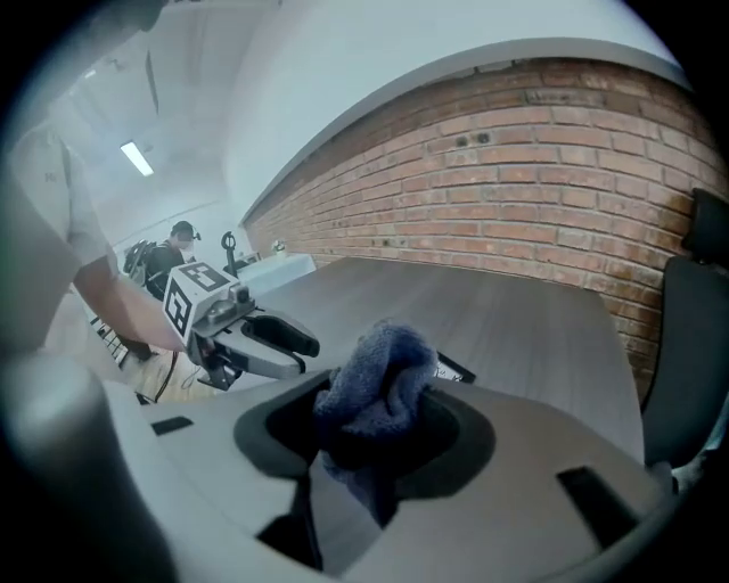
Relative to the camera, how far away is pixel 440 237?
61.5 cm

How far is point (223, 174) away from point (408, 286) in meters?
4.222

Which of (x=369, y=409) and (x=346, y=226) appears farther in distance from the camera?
(x=346, y=226)

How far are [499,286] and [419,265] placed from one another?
322 millimetres

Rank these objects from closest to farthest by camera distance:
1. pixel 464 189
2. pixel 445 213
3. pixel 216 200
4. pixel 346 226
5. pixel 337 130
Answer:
pixel 464 189 < pixel 445 213 < pixel 337 130 < pixel 346 226 < pixel 216 200

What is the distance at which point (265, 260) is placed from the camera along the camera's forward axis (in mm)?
1679

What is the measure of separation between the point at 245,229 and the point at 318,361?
12.961 feet

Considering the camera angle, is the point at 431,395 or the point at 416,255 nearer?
the point at 431,395

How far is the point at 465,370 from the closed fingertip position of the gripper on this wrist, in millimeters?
231

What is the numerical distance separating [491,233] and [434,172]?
290 millimetres

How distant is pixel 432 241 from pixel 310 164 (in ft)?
3.008

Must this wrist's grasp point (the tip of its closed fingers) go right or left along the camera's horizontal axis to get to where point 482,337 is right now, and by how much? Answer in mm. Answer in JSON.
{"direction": "right", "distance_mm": 250}

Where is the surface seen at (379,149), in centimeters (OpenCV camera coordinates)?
(6.9, -58.5, 60.7)

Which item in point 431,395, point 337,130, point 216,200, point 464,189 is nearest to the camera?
point 431,395

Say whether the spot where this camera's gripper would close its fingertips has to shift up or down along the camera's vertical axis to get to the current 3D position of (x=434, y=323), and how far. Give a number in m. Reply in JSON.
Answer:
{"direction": "down", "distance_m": 0.029}

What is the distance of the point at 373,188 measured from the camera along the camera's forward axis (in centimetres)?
72.7

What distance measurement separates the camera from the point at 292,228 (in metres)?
1.515

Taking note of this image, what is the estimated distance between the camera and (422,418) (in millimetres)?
70

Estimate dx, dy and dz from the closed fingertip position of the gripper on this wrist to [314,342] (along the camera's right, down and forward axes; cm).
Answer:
(-5.4, 1.4, 9.9)

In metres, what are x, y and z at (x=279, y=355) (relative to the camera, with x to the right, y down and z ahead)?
(-0.084, 0.067, 0.155)

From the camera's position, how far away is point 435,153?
1.567 feet

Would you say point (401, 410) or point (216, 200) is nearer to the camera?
point (401, 410)

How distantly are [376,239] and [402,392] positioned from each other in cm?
83.7

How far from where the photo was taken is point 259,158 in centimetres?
114.0

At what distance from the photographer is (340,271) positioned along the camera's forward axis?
84.0cm

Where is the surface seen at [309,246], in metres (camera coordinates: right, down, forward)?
(-0.464, -0.358, 1.409)

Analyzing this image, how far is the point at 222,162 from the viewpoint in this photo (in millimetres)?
2255
